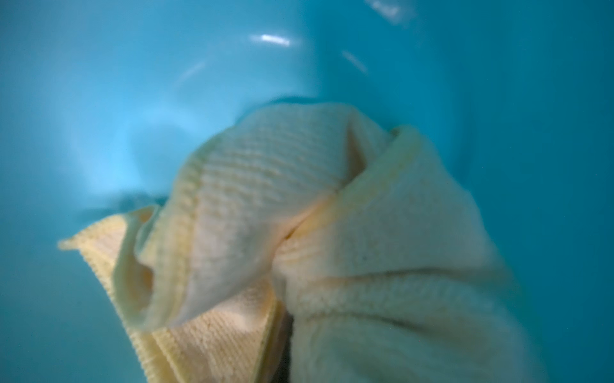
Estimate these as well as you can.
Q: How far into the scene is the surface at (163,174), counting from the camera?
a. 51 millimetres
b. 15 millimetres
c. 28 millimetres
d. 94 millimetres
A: d. 94 millimetres
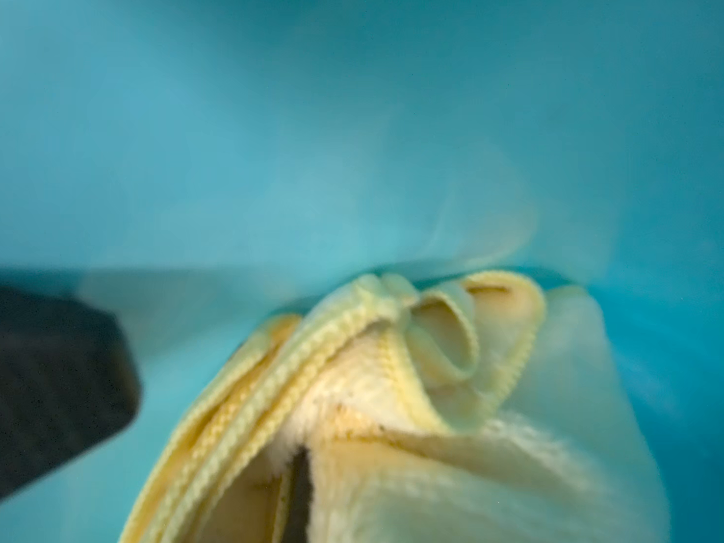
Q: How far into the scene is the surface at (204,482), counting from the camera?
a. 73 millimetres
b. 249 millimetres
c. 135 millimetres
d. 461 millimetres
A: a. 73 millimetres
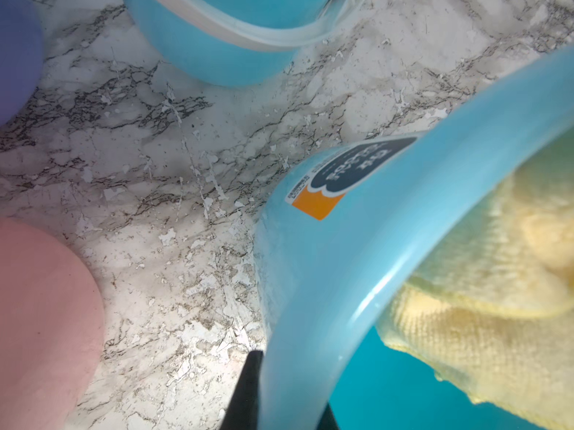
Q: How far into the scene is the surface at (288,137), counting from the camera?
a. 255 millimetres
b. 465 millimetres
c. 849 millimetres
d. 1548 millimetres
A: a. 255 millimetres
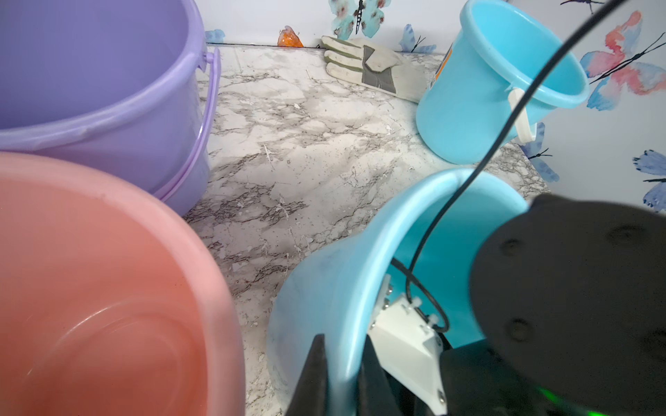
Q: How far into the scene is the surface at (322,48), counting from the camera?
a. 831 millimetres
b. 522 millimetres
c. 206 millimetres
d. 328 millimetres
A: b. 522 millimetres
